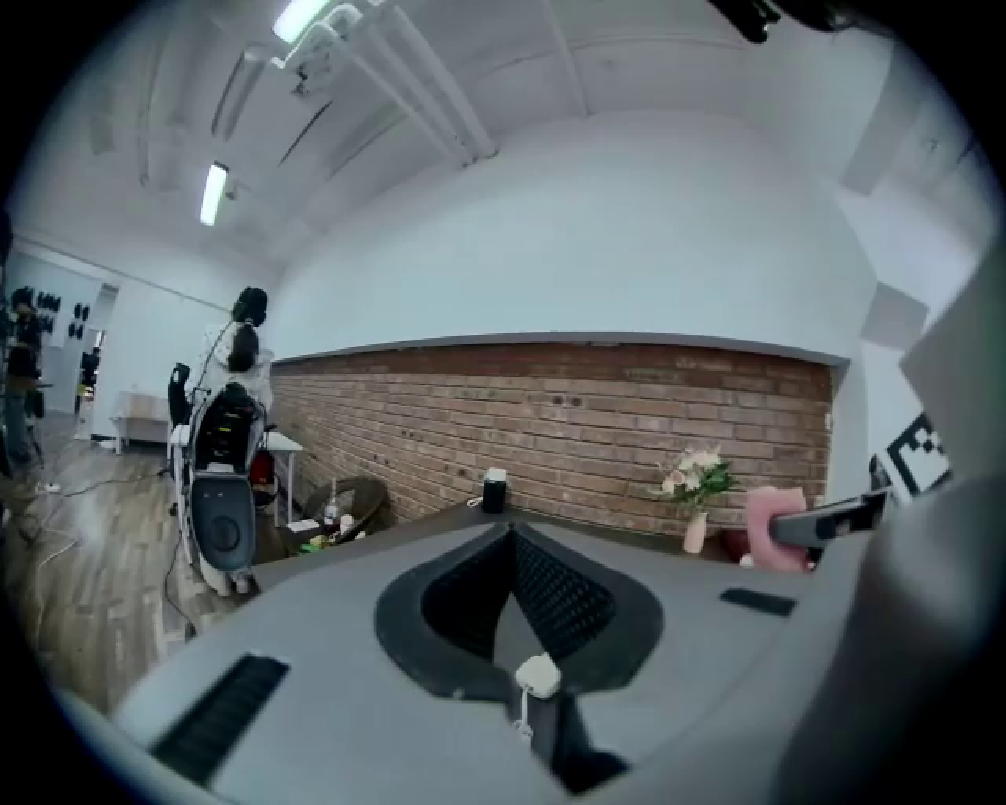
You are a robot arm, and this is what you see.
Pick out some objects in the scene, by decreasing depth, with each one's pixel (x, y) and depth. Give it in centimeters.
clear bottle: [330, 514]; 102.6 cm
pink flower vase: [695, 532]; 55.0 cm
white flower bouquet: [698, 475]; 53.3 cm

